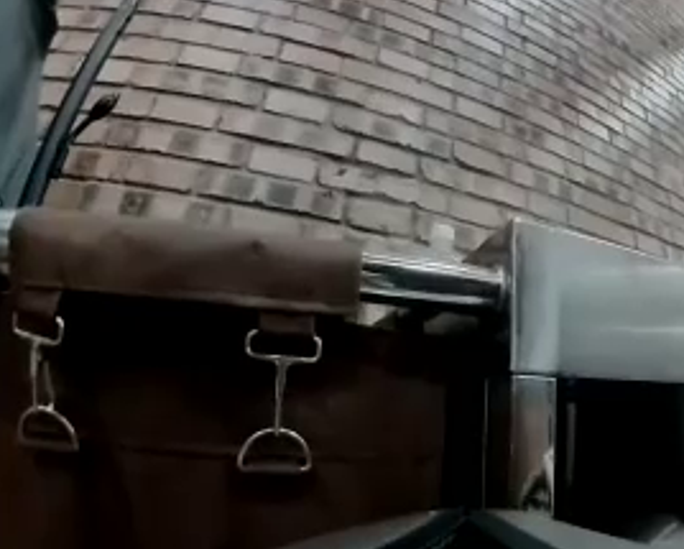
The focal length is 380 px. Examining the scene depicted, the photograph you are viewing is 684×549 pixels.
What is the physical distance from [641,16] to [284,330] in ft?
6.33

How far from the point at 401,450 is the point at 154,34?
33.70 inches

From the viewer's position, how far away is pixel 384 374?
0.19 metres

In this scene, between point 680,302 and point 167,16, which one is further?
point 167,16

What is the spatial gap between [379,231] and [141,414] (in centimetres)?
54.9

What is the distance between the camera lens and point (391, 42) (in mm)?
795

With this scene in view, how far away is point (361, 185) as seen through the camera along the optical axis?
68.9 centimetres

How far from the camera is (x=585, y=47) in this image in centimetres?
96.6

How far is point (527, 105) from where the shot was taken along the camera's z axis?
82.9 cm

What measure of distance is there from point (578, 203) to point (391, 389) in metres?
0.82

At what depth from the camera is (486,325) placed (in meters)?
0.18

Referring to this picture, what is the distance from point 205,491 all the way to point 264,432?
0.136 feet

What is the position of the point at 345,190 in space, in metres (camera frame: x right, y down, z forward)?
(0.004, -0.146, 0.682)

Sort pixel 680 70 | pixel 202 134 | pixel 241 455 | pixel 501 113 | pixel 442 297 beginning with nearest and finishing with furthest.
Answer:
pixel 241 455 → pixel 442 297 → pixel 202 134 → pixel 501 113 → pixel 680 70

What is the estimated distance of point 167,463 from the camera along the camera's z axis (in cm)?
15.8

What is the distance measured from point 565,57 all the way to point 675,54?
834 millimetres

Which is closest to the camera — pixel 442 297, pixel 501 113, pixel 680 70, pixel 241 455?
pixel 241 455

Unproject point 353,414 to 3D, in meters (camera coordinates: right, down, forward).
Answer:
(0.003, 0.065, 0.176)

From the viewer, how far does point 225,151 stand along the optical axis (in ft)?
2.18

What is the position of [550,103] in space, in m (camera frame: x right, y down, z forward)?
(0.496, -0.455, 0.852)

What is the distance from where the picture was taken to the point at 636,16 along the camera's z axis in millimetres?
1141

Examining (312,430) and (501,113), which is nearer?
(312,430)

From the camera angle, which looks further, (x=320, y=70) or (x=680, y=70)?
(x=680, y=70)
